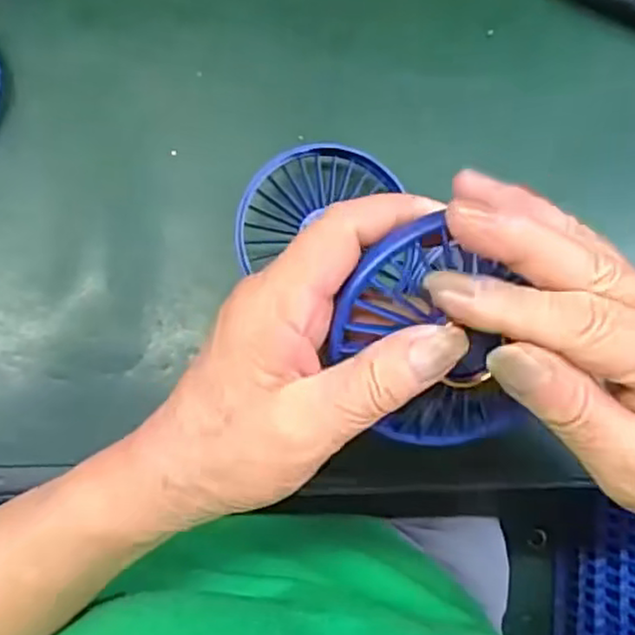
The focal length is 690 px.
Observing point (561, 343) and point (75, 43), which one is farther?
point (75, 43)

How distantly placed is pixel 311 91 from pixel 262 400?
21.0cm

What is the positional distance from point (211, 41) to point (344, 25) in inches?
2.81

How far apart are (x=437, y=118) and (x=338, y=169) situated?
0.07m

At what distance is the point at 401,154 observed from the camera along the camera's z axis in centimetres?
36.1

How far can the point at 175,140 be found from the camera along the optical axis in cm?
34.7

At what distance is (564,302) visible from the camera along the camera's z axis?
0.672ft

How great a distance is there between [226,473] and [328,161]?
0.18 metres

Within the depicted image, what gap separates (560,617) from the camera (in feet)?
3.28

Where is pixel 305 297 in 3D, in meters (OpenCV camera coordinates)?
(-0.004, -0.006, 0.208)

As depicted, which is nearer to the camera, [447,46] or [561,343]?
[561,343]

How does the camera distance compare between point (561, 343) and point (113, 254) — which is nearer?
point (561, 343)

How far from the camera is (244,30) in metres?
0.36

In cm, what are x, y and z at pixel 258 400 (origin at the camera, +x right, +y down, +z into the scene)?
(-1.8, 2.5, 20.8)

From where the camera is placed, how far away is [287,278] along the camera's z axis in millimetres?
210

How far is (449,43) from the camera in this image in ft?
1.20

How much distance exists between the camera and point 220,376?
0.691ft

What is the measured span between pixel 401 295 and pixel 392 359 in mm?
22

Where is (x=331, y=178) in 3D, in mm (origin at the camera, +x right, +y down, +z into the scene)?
(7, -68, 338)

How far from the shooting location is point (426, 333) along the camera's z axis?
0.703ft

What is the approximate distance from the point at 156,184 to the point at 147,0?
0.321 feet
